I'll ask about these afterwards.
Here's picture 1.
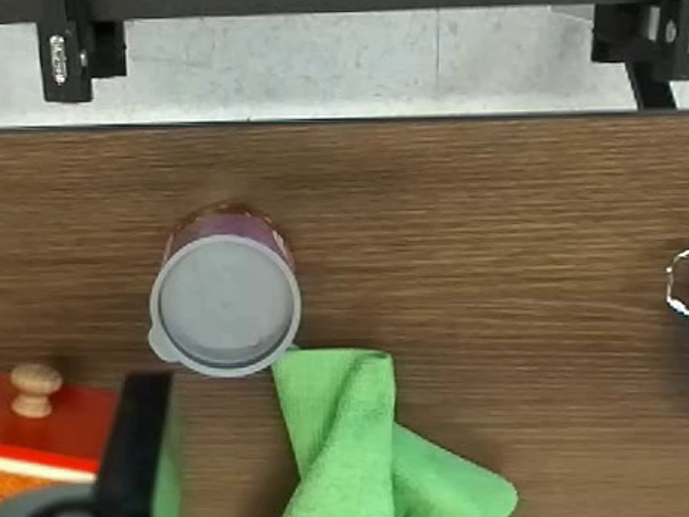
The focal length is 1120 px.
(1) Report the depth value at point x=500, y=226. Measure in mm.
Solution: 551 millimetres
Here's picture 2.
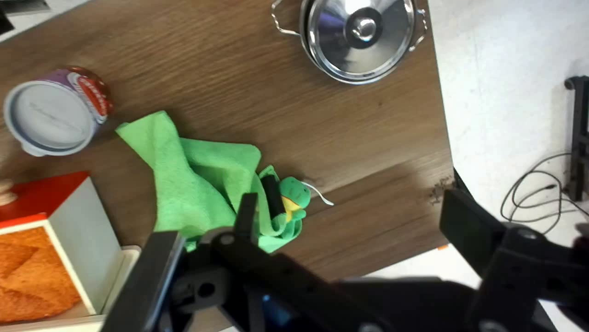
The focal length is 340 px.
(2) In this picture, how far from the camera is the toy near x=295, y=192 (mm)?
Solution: 395 millimetres
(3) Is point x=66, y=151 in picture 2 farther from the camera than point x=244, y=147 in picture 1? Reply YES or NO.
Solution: NO
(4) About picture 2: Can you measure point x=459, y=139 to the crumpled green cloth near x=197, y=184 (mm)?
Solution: 1220 millimetres
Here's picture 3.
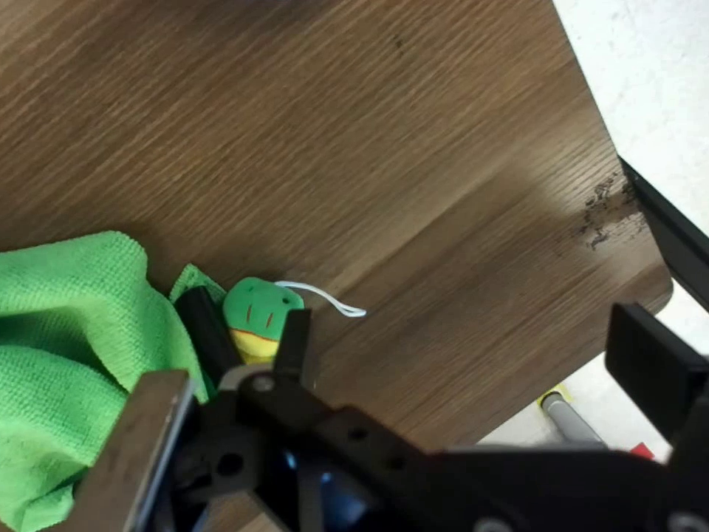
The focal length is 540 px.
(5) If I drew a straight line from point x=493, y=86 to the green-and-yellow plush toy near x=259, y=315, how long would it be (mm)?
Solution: 161 millimetres
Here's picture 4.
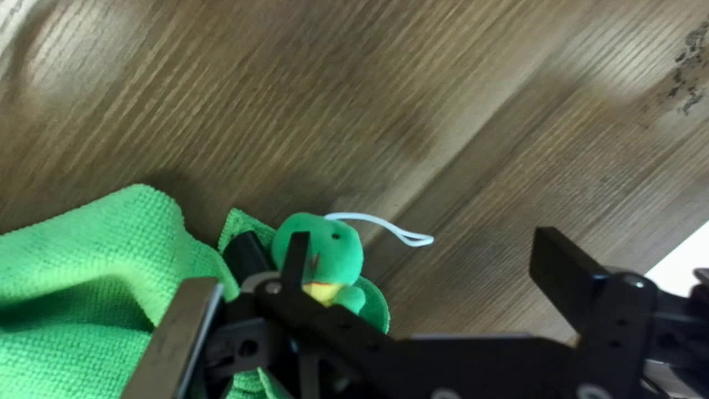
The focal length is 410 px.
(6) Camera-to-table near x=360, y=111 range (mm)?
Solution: 178 millimetres
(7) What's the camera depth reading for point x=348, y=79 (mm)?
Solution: 172 millimetres
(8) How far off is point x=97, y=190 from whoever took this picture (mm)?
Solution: 173 millimetres
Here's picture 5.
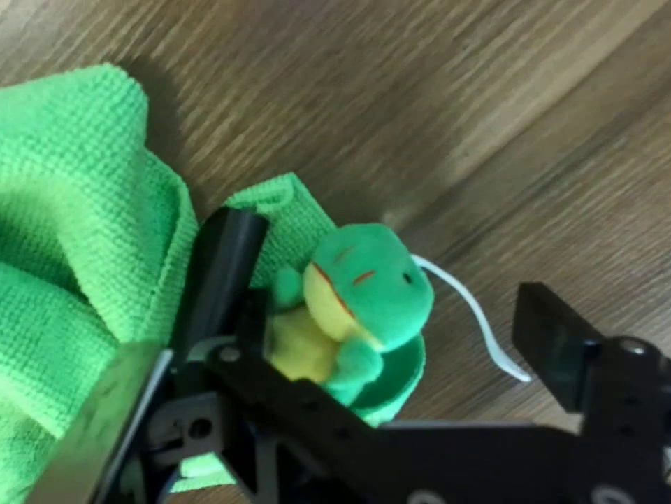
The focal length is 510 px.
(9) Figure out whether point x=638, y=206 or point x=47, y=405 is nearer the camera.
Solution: Point x=47, y=405
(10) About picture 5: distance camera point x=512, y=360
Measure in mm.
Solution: 207 millimetres
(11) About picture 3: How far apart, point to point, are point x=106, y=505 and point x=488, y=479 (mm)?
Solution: 59 millimetres
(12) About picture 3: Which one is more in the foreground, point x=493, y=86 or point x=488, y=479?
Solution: Point x=488, y=479
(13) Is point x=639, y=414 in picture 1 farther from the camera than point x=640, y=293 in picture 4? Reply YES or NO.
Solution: YES
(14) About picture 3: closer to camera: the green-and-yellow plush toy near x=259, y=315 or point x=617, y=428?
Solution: The green-and-yellow plush toy near x=259, y=315
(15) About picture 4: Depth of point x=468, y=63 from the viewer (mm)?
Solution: 179 millimetres
